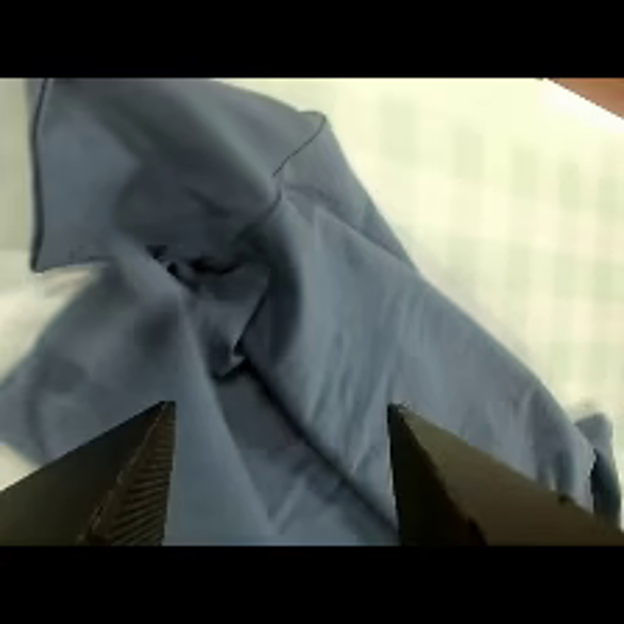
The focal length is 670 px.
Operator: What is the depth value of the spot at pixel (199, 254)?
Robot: 32.7 cm
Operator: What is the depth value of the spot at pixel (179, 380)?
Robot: 31.7 cm
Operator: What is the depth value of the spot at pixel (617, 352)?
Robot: 65.1 cm
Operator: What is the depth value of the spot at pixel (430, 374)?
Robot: 45.1 cm
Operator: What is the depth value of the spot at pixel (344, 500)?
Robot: 40.5 cm
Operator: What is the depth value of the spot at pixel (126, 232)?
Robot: 30.2 cm
